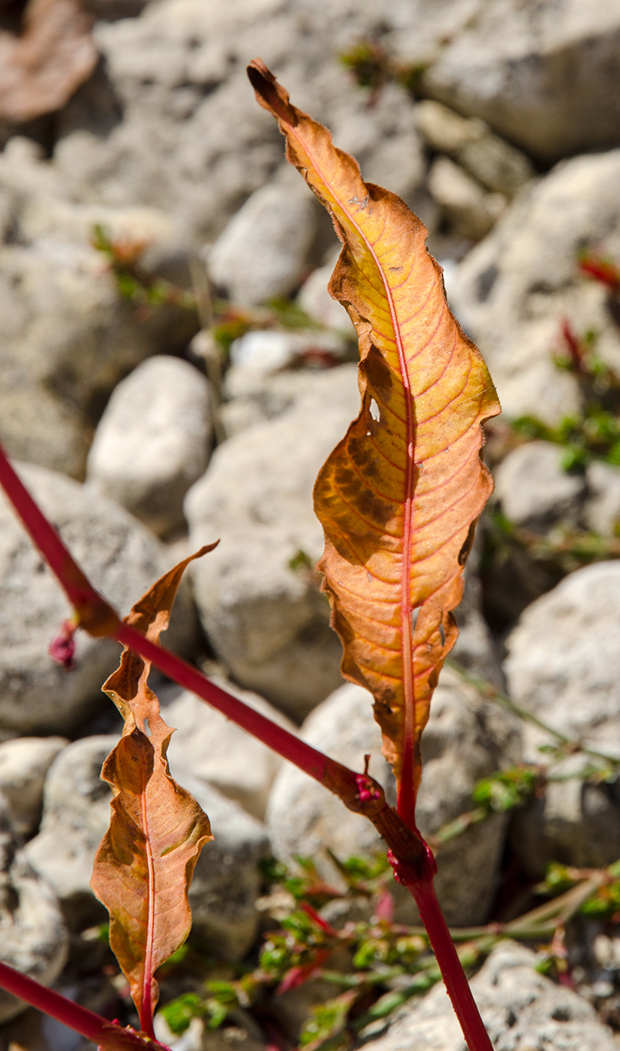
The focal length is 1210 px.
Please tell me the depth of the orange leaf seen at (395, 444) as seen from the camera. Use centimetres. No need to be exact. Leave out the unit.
13

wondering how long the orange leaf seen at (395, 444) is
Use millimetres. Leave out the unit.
85

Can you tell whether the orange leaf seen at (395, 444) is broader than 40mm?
no

